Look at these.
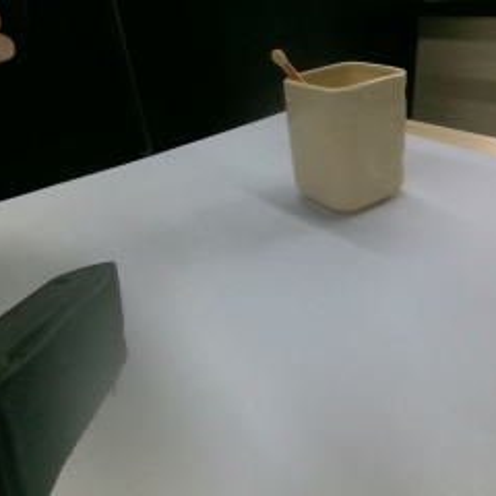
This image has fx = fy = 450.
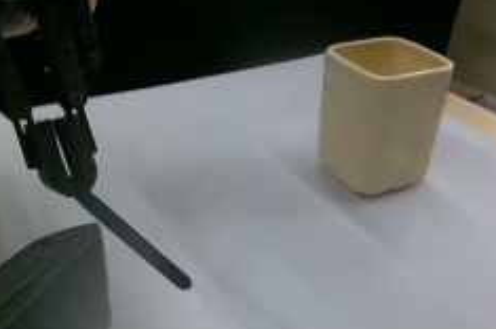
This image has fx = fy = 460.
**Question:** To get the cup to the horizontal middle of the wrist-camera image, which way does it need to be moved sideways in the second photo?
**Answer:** left

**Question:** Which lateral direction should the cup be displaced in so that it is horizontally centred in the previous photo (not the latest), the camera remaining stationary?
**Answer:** left

